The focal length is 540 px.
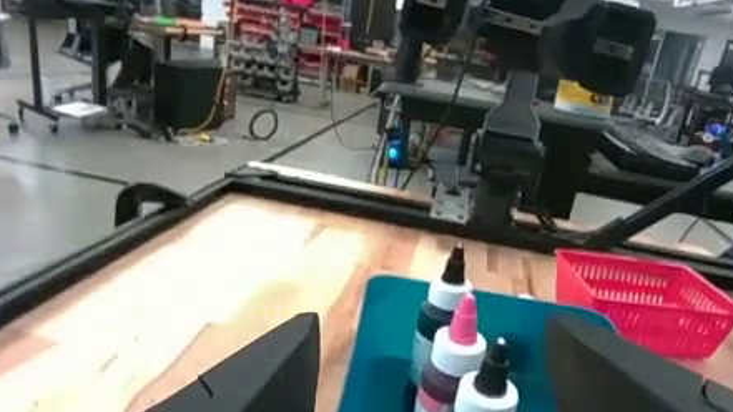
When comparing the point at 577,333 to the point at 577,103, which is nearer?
the point at 577,333

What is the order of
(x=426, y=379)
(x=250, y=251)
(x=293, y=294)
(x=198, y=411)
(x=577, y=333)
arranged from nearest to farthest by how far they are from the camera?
1. (x=198, y=411)
2. (x=577, y=333)
3. (x=426, y=379)
4. (x=293, y=294)
5. (x=250, y=251)

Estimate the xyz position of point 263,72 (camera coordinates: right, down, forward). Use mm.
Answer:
(-1015, -1318, 5471)

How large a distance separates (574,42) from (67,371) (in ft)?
1.374

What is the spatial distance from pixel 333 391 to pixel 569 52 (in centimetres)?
29.7

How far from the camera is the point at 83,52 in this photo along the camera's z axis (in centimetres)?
420.5

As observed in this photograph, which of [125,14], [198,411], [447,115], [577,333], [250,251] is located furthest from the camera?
[125,14]

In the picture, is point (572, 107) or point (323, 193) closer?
point (323, 193)

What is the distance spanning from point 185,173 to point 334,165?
1029 mm

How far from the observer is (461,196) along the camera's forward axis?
2.656ft

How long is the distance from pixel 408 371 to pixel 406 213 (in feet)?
1.126

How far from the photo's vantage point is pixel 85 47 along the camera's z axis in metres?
4.188

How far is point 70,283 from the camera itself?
1.518 ft

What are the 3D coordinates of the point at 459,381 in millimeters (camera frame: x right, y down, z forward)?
(47, 88, 265)

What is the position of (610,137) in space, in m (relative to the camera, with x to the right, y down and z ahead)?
(0.505, -0.142, 1.098)

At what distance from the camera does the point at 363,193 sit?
79.2 centimetres

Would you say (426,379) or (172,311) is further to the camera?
(172,311)

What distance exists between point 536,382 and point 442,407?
17.5 cm

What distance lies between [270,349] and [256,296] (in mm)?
418

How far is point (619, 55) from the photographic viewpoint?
396 mm

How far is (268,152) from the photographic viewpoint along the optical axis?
4224 millimetres

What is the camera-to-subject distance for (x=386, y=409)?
1.189 feet

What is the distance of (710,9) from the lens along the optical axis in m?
3.959
